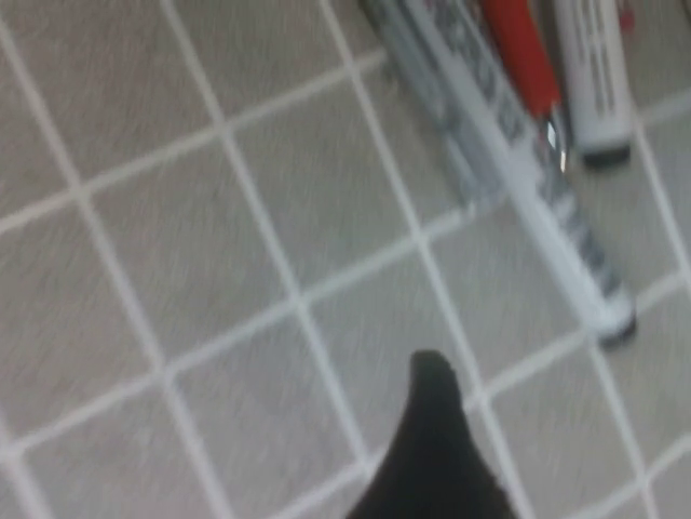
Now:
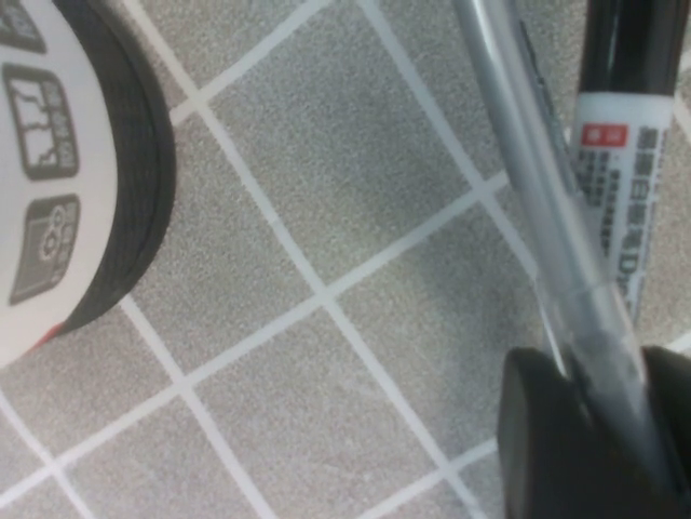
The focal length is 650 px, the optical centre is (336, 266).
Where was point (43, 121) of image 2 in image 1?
out of view
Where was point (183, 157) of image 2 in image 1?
out of view
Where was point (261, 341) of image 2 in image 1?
out of view
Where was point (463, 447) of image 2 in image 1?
[103, 173]
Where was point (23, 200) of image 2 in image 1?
out of view
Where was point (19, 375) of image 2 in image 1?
out of view
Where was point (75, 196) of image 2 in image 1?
out of view
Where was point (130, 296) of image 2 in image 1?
out of view
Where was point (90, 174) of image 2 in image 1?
out of view
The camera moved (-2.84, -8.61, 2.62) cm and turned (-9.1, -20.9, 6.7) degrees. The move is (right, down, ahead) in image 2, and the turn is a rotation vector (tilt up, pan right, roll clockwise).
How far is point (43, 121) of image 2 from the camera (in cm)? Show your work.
In image 1: out of view, so can't triangulate
Depth by eye ~ 9.0 cm
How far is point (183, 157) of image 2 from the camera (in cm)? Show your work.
In image 1: out of view, so can't triangulate
Depth by eye ~ 13.9 cm
